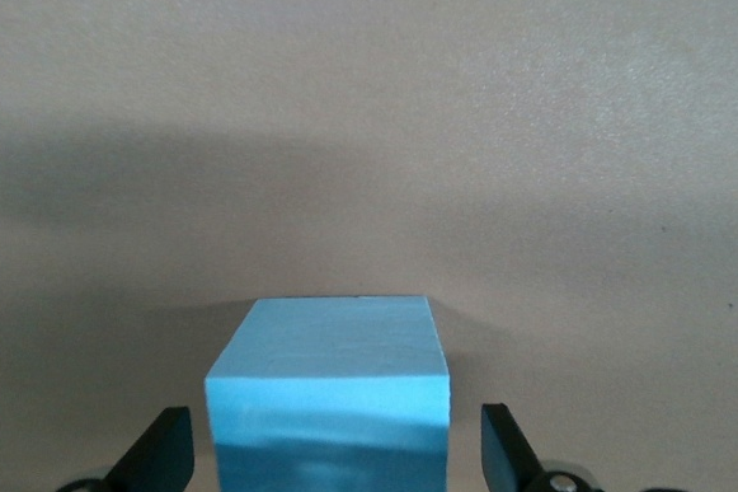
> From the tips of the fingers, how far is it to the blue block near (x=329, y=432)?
About 4.3 centimetres
